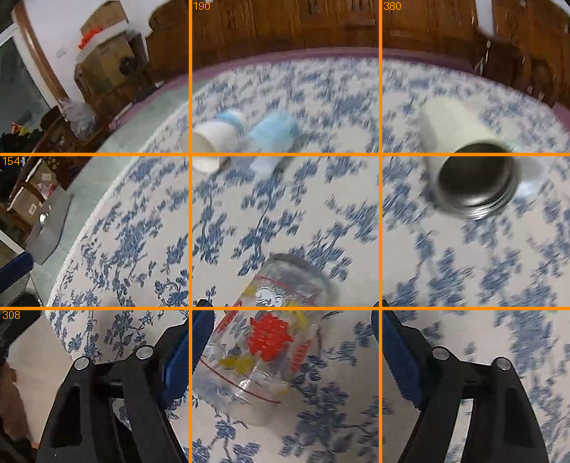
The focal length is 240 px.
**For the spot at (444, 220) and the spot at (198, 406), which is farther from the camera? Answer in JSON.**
{"value": "spot at (444, 220)"}

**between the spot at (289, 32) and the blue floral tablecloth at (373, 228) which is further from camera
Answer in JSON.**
{"value": "spot at (289, 32)"}

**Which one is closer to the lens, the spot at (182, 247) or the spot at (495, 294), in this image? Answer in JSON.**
{"value": "spot at (495, 294)"}

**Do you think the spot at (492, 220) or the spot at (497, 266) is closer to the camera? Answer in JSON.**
{"value": "spot at (497, 266)"}

